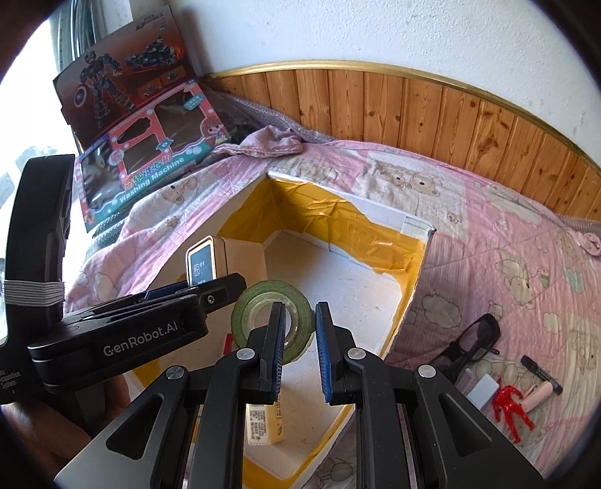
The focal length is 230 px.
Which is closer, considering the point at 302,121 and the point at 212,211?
the point at 212,211

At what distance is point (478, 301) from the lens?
26.5 centimetres

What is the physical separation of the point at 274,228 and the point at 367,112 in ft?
1.26

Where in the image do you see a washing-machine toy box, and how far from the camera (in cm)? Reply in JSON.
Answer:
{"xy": [150, 165], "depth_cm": 49.7}

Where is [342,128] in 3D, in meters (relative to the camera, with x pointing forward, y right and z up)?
(0.551, 0.118, 0.323)

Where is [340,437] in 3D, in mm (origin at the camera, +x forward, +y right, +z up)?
(108, 27, -118)

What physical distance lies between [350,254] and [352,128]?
1.274 ft

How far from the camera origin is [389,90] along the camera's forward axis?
0.41 meters

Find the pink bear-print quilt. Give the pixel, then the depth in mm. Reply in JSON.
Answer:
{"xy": [488, 245], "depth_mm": 324}

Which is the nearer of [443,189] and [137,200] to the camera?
[443,189]

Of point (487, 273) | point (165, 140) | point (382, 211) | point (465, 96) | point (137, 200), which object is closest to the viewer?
point (382, 211)

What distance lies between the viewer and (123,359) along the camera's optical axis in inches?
2.40

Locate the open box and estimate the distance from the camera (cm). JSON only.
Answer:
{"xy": [415, 259], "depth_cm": 24.9}

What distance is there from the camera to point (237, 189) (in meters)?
0.50

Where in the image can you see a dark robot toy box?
[116,87]

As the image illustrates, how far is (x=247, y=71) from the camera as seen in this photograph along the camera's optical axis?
520mm

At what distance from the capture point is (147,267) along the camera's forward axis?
379mm

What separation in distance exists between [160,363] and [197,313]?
9.63 inches

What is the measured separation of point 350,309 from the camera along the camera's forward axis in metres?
0.29

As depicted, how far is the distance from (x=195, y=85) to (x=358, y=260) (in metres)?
0.68

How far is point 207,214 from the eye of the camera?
0.45m
